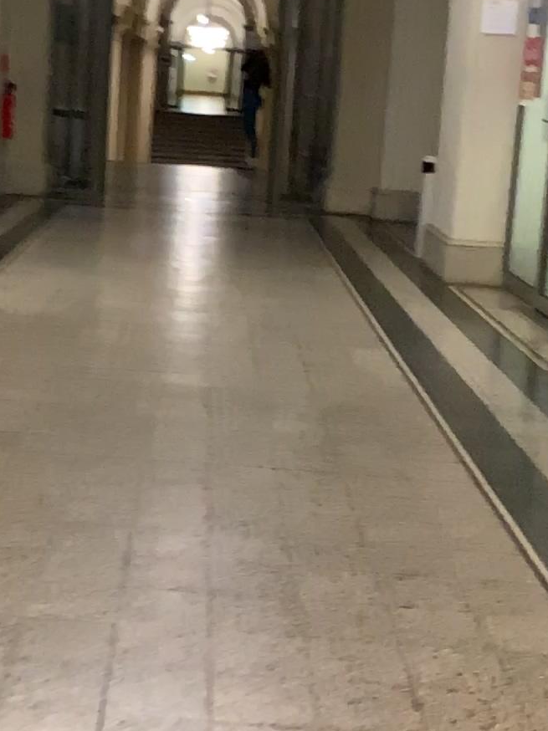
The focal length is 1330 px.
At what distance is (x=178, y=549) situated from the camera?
3320 millimetres

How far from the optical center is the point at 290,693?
2638mm

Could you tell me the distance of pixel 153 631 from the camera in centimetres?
285

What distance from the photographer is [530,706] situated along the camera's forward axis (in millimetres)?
2678

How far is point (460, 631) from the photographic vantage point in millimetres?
2998

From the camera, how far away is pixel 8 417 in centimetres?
430
